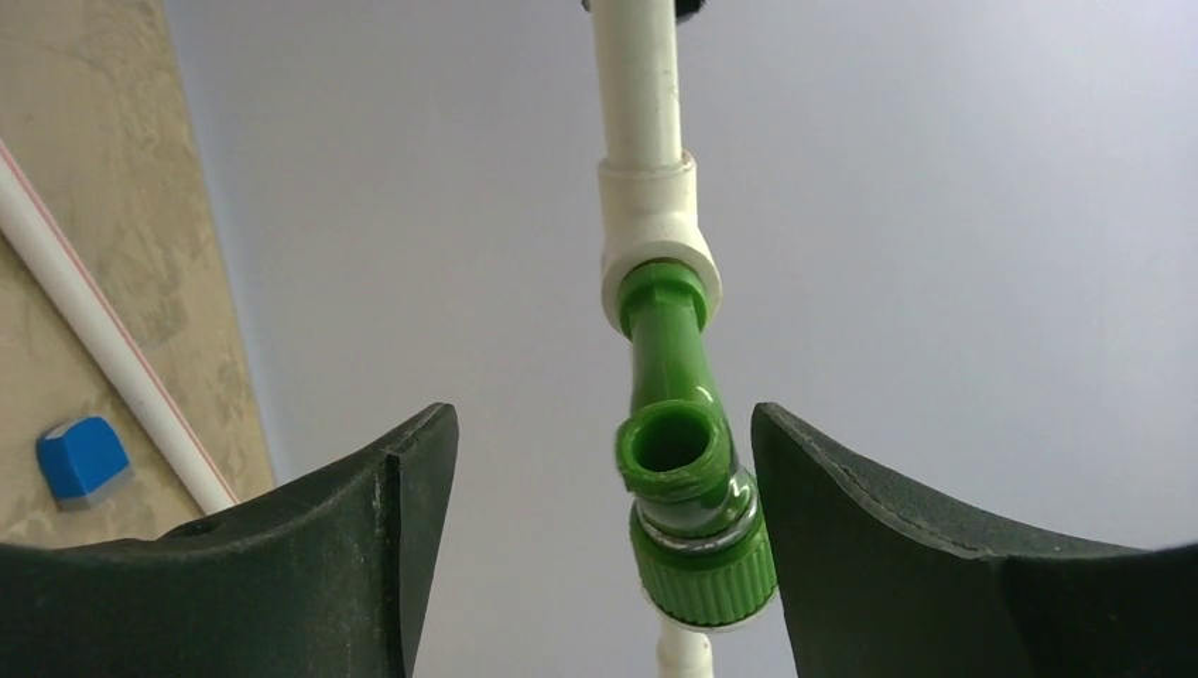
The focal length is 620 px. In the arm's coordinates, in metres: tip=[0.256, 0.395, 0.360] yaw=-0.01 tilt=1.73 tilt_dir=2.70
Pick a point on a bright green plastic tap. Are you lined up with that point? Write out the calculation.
Bright green plastic tap: pixel (685, 473)
Spot straight below the gripper: left of the image
Offset right in the image ≈ 0.019 m
Offset up in the image ≈ -0.028 m
Image right, in the arm's axes = (cos(yaw), sin(yaw)) = (cos(-0.01), sin(-0.01)) = (1.000, -0.010)
Image up, in the arm's axes = (-sin(yaw), cos(yaw)) = (0.010, 1.000)
Move = offset right × image right + offset up × image up = 0.019 × (1.000, -0.010) + (-0.028) × (0.010, 1.000) = (0.019, -0.028) m
Target = tip + move = (0.256, 0.395) + (0.019, -0.028) = (0.275, 0.367) m
Length of the move = √(0.019² + (-0.028)²) = 0.034 m
Lined up (within 0.02 m)? 0.034 ≥ 0.02, so no
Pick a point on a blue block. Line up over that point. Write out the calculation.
Blue block: pixel (78, 459)
Spot straight below the gripper: left of the image
Offset right in the image ≈ -0.062 m (measured in the arm's xy plane; from this camera angle, the point appears right of the landing spot)
Offset up in the image ≈ 0.238 m
Image right, in the arm's axes = (cos(yaw), sin(yaw)) = (cos(-0.01), sin(-0.01)) = (1.000, -0.010)
Image up, in the arm's axes = (-sin(yaw), cos(yaw)) = (0.010, 1.000)
Move = offset right × image right + offset up × image up = -0.062 × (1.000, -0.010) + 0.238 × (0.010, 1.000) = (-0.060, 0.239) m
Target = tip + move = (0.256, 0.395) + (-0.060, 0.239) = (0.196, 0.634) m
Length of the move = √((-0.060)² + 0.239²) = 0.246 m
Lined up before moving (within 0.02 m)? 0.246 ≥ 0.02, so no
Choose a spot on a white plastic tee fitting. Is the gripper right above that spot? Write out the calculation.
White plastic tee fitting: pixel (651, 233)
Spot straight below the gripper: left of the image
Offset right in the image ≈ -0.055 m (measured in the arm's xy plane; from this camera angle, the point appears right of the landing spot)
Offset up in the image ≈ 0.025 m
Image right, in the arm's axes = (cos(yaw), sin(yaw)) = (cos(-0.01), sin(-0.01)) = (1.000, -0.010)
Image up, in the arm's axes = (-sin(yaw), cos(yaw)) = (0.010, 1.000)
Move = offset right × image right + offset up × image up = -0.055 × (1.000, -0.010) + 0.025 × (0.010, 1.000) = (-0.055, 0.026) m
Target = tip + move = (0.256, 0.395) + (-0.055, 0.026) = (0.201, 0.421) m
Length of the move = √((-0.055)² + 0.026²) = 0.061 m
Lined up (within 0.02 m)? 0.061 ≥ 0.02, so no
